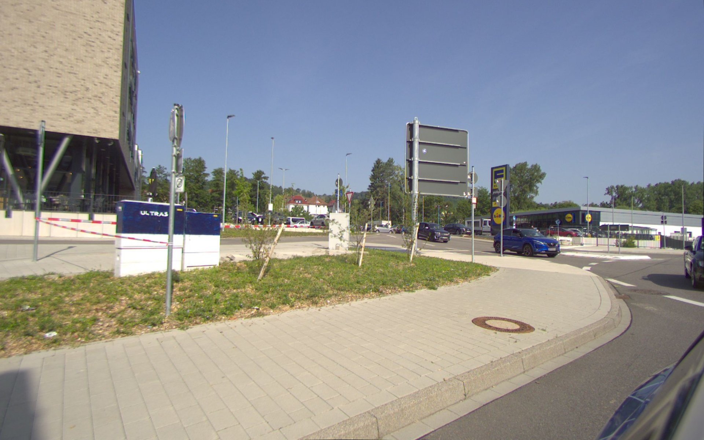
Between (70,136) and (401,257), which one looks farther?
(70,136)

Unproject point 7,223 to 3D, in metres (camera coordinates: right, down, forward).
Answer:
(-15.03, 0.33, 16.11)

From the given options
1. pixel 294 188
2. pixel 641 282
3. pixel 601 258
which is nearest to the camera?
pixel 294 188

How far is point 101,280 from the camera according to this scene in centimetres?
613

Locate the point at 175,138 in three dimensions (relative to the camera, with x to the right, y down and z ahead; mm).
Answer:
(-2278, -992, 4835)

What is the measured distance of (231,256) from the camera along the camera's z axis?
364 inches

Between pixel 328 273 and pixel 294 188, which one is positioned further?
pixel 328 273

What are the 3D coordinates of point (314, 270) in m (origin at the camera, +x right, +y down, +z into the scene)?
(-0.73, 1.17, 8.15)

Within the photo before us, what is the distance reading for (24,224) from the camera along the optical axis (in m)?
16.4

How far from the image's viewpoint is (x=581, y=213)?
7904 centimetres

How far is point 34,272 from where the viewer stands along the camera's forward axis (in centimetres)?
634

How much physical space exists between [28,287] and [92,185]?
2548cm

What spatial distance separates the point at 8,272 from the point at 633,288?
13.2 metres

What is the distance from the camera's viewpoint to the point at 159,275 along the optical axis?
6562 millimetres

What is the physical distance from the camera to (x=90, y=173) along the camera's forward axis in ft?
81.7

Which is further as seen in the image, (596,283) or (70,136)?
(70,136)

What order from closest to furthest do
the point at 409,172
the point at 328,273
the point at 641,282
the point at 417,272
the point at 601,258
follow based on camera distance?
the point at 328,273 < the point at 417,272 < the point at 641,282 < the point at 409,172 < the point at 601,258

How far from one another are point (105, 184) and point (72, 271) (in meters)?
33.2

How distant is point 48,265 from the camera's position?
701 centimetres

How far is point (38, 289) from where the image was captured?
5239 millimetres

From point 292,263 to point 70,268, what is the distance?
4319mm

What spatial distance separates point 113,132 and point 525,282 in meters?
22.4

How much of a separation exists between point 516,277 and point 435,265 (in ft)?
6.58
